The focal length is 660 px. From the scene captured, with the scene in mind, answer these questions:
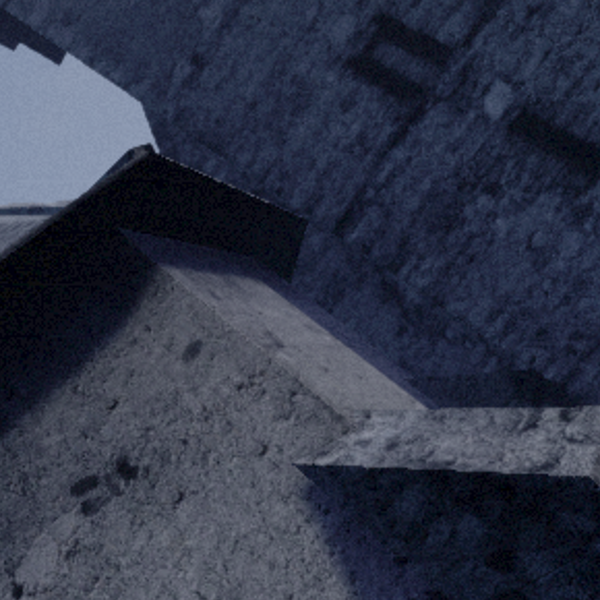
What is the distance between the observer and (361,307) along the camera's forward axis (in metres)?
9.11

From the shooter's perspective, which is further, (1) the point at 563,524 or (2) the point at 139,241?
(2) the point at 139,241

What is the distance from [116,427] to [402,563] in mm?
1832

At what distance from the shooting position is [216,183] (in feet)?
17.7

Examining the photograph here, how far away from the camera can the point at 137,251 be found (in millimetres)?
4737

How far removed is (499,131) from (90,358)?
4.18 meters

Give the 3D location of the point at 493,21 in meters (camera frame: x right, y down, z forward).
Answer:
(1.72, -2.55, 6.23)

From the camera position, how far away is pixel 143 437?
4.01m

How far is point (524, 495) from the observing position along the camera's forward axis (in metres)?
3.38

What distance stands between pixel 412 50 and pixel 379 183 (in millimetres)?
1295

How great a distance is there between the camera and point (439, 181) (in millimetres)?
6345

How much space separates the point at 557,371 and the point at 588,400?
0.32 m

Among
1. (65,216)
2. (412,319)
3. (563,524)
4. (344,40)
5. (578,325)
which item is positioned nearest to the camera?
(563,524)

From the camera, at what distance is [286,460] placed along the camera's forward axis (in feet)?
13.4

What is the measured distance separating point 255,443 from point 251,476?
8.1 inches

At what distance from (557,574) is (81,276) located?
11.0ft

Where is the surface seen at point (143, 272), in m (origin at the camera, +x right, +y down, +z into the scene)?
(-1.15, -0.21, 4.65)

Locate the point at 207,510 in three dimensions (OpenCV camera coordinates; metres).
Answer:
(-0.56, 1.21, 3.85)

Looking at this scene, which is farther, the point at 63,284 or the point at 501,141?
the point at 501,141

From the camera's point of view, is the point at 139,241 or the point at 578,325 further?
the point at 578,325

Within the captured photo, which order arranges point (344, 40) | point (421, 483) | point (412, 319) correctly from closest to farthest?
point (421, 483) → point (344, 40) → point (412, 319)

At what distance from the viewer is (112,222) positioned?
4.75 m

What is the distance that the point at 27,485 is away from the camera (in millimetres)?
3763
